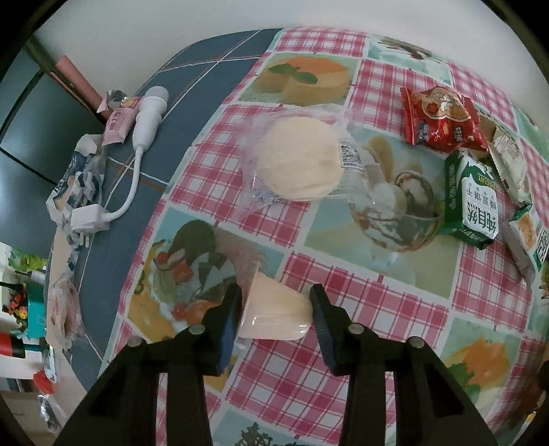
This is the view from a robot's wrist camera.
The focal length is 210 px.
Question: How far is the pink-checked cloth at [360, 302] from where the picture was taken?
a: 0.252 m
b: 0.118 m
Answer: b: 0.118 m

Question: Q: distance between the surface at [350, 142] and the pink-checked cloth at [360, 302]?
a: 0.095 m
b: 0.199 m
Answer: a: 0.095 m

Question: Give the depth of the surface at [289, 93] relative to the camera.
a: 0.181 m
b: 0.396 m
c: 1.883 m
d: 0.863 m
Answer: a: 0.181 m

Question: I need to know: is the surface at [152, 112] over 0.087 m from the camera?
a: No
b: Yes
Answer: b: Yes

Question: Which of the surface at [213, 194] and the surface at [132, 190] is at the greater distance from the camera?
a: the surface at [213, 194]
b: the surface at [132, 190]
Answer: b: the surface at [132, 190]

